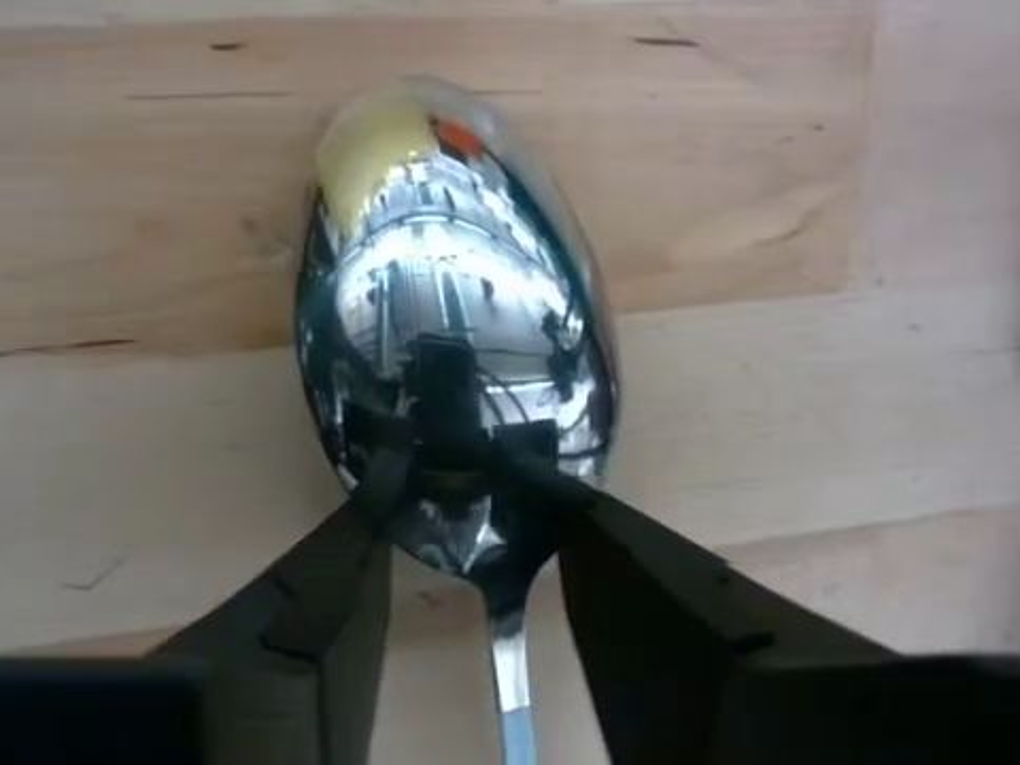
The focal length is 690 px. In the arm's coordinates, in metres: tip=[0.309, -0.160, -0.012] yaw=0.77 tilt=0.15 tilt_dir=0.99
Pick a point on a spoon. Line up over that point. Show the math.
Spoon: pixel (451, 434)
Where the gripper would land: (475, 509)
Offset right in the image ≈ -0.007 m
Offset up in the image ≈ 0.020 m
Image right, in the arm's axes = (cos(yaw), sin(yaw)) = (cos(0.77), sin(0.77)) = (0.718, 0.696)
Image up, in the arm's axes = (-sin(yaw), cos(yaw)) = (-0.696, 0.718)
Move = offset right * image right + offset up * image up = -0.007 * (0.718, 0.696) + 0.020 * (-0.696, 0.718) = (-0.019, 0.009) m
Target = tip + move = (0.309, -0.160) + (-0.019, 0.009) = (0.290, -0.151) m
Distance to move = sqrt((-0.019)^2 + 0.009^2) = 0.021 m
Already lined up (within 0.02 m)? 0.021 >= 0.02, so no
